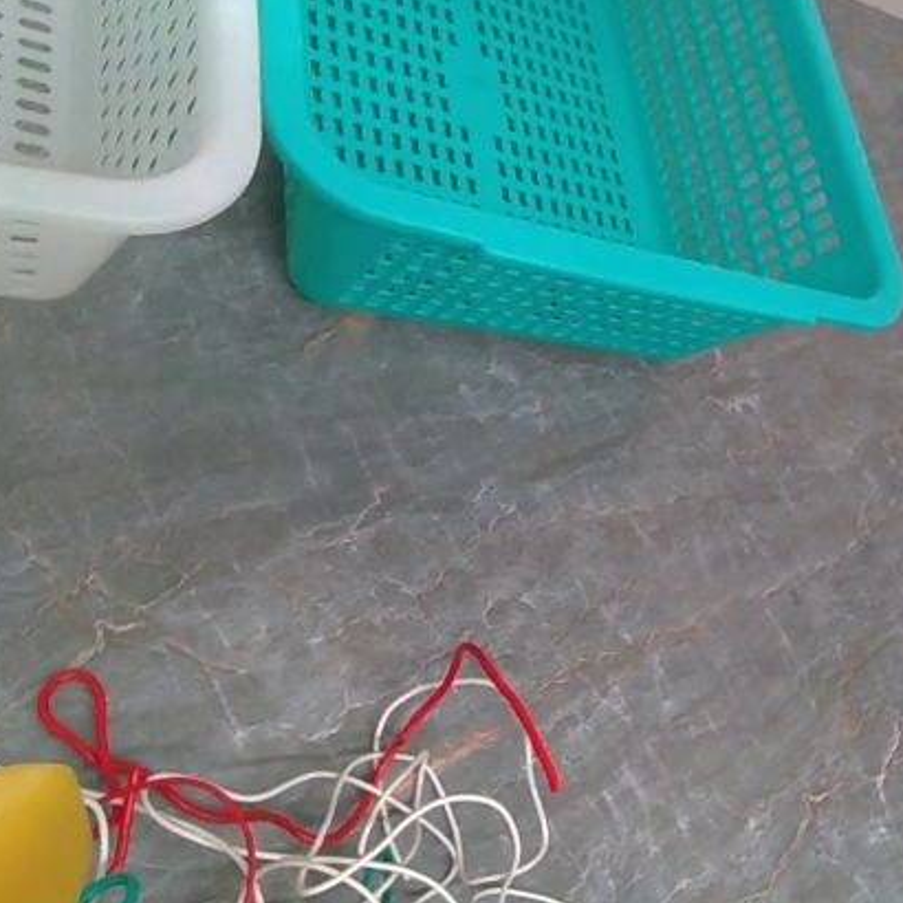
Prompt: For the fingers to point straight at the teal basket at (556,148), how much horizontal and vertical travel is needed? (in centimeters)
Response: 1.9 centimeters right / 3.5 centimeters up

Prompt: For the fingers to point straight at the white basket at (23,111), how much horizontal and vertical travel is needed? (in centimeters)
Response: 17.6 centimeters left / 5.9 centimeters up

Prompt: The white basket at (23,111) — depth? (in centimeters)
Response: approximately 30.5 centimeters

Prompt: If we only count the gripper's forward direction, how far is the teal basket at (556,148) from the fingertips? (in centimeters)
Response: approximately 39.9 centimeters

